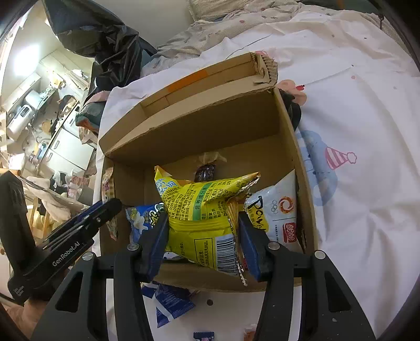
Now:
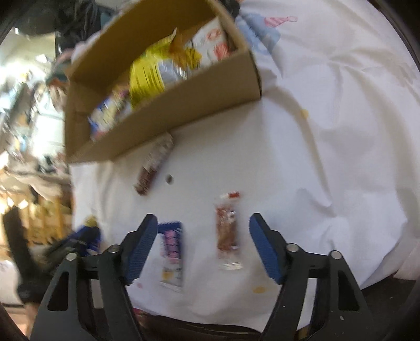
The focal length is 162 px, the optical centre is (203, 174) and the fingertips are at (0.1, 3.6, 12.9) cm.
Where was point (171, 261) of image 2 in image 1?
out of view
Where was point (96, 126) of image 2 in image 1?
[137, 231]
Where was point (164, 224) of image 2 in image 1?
[200, 333]
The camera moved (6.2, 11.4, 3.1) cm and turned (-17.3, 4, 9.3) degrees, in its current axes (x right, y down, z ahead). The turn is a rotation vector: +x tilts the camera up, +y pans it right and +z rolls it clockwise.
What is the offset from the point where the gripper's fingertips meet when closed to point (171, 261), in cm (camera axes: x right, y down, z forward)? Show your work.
In image 1: out of view, so can't triangulate
Depth ≈ 16.1 cm
Right of the camera ≈ -3.6 cm
Down from the camera ≈ 9.8 cm
Offset = (right, down, depth) − fingertips = (-3.6, 9.8, 16.1) − (0.1, 3.6, 12.9) = (-3.7, 6.2, 3.2) cm
Would closing now pinch that exact spot? no
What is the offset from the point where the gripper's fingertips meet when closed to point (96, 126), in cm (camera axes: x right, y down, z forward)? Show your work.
In image 1: (137, 231)
Lens distortion: too large to triangulate
Depth ≈ 20.5 cm
Right of the camera ≈ -16.6 cm
Down from the camera ≈ -7.6 cm
Offset = (right, down, depth) − fingertips = (-16.6, -7.6, 20.5) − (0.1, 3.6, 12.9) = (-16.7, -11.2, 7.6) cm
Would closing now pinch that exact spot? no
